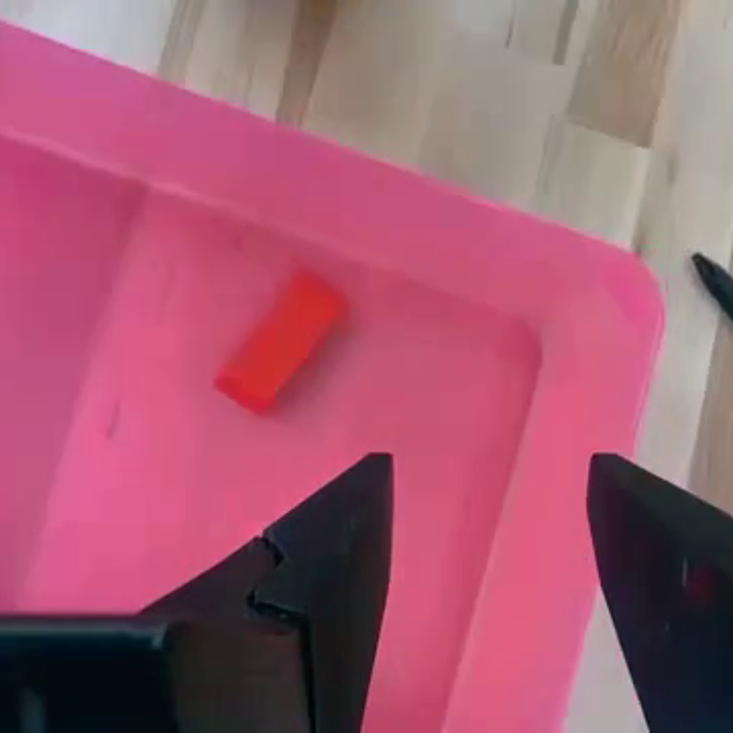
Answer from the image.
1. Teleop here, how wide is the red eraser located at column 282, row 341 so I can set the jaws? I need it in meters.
Around 0.019 m across.
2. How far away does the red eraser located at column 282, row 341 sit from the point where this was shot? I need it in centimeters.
I'd say 22.6 cm.
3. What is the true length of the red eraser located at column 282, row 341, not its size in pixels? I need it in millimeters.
It's 51 mm long.
